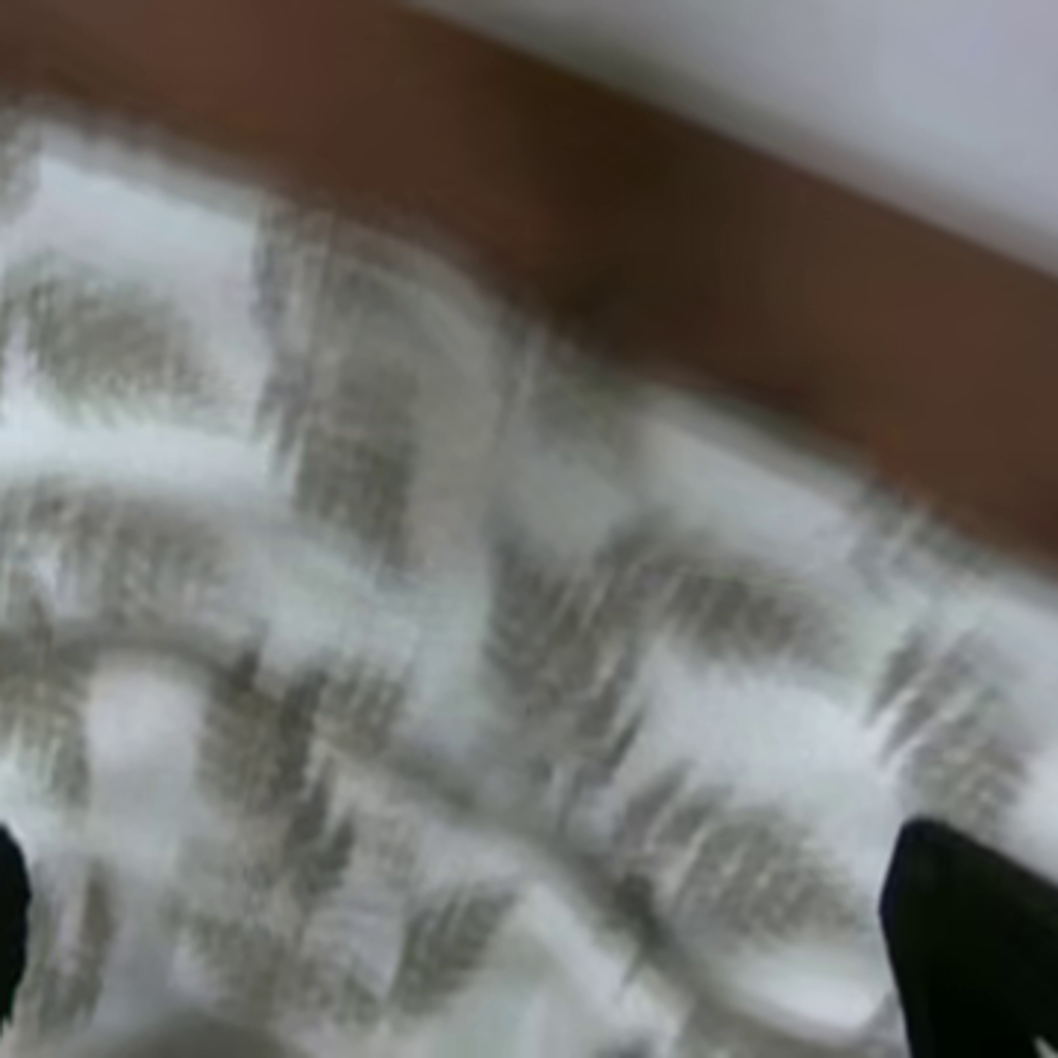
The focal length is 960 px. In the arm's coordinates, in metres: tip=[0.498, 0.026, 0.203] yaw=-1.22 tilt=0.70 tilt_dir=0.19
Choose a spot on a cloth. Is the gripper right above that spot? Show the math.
Cloth: pixel (454, 677)
Spot straight below the gripper: (350, 795)
Gap right in the image: about 0.032 m
Gap up in the image: about 0.035 m
Image right, in the arm's axes = (cos(yaw), sin(yaw)) = (cos(-1.22), sin(-1.22)) = (0.344, -0.939)
Image up, in the arm's axes = (-sin(yaw), cos(yaw)) = (0.939, 0.344)
Move = gap right * image right + gap up * image up = 0.032 * (0.344, -0.939) + 0.035 * (0.939, 0.344) = (0.044, -0.018) m
Goal = tip + move = (0.498, 0.026) + (0.044, -0.018) = (0.542, 0.008) m
Length of the move = sqrt(0.044^2 + (-0.018)^2) = 0.048 m
Lined up (within 0.02 m)? 0.048 >= 0.02, so no
